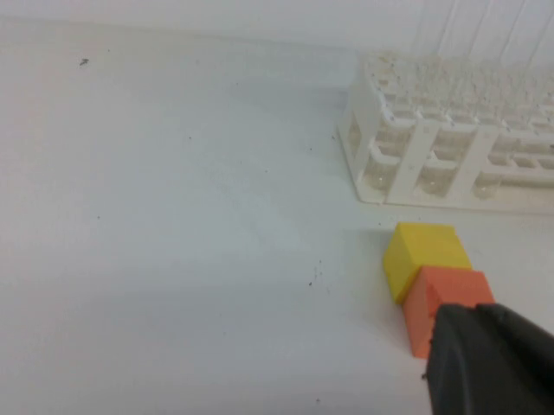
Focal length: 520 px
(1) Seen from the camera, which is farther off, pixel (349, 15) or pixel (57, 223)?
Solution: Pixel (349, 15)
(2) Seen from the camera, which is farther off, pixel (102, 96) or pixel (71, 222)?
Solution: Pixel (102, 96)
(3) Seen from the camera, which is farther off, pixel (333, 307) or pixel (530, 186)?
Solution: Pixel (530, 186)
